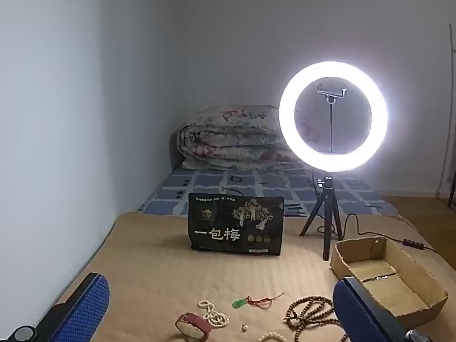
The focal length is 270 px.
For a two-finger grasp, how wide is the black snack bag? Give it in centimetres.
Answer:
14.2
I'd like the distance from the camera to the tripod located at column 326, row 197. Give it in centimetres.
Answer:
64.5
The black snack bag, length end to end? Give it in centimetres.
Answer:
23.5
From the tripod located at column 326, row 197, how far is the black snack bag located at column 223, row 223? Give it in centimetres.
Answer:
26.8
